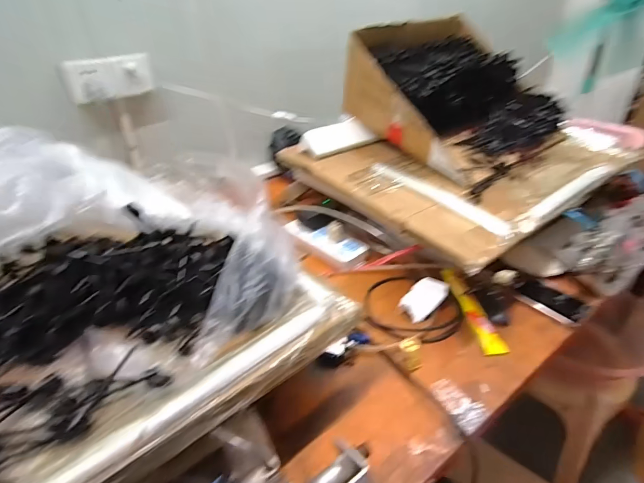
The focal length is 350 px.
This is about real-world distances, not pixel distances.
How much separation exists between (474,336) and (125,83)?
2.950 feet

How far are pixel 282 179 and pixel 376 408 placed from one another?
76.7 centimetres

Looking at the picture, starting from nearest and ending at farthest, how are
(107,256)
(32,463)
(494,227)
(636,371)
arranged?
(32,463), (107,256), (494,227), (636,371)

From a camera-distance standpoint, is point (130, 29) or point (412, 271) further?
point (130, 29)

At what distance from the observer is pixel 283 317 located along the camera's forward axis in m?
0.425

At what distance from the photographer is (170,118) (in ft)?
2.945

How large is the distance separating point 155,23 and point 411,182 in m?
0.685

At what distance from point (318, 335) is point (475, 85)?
0.703 metres

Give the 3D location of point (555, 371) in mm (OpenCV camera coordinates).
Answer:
(541, 300, 812)

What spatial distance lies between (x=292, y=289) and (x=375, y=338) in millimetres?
212

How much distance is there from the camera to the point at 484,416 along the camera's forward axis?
45.6 centimetres

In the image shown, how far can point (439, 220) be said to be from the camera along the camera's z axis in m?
0.623

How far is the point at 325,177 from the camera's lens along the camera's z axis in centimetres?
77.4

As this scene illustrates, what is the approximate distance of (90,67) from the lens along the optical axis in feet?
2.474

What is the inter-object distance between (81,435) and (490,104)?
95.2cm

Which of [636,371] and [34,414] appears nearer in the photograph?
[34,414]

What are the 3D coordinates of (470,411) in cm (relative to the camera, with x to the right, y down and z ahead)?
(19.5, 22.2, 46.3)

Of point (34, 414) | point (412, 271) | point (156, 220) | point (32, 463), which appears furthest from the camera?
point (412, 271)

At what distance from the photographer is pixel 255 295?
377mm

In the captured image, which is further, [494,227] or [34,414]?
[494,227]

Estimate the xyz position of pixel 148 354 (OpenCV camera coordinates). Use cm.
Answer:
(-18.5, 12.1, 38.5)

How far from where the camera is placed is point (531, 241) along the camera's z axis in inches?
26.68

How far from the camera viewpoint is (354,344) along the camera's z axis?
0.541 metres
